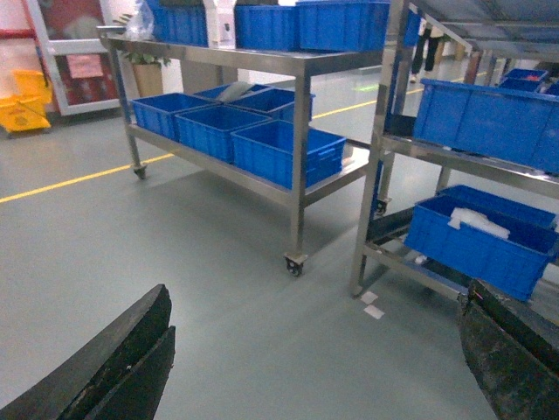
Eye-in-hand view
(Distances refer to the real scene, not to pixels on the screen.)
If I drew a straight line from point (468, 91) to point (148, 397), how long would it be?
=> 1107 mm.
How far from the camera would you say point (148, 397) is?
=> 87 mm.
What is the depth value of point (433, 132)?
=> 1063 mm.
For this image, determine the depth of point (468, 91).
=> 968 mm.
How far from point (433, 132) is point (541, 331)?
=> 1101 mm.
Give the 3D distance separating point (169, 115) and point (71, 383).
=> 2024 mm.
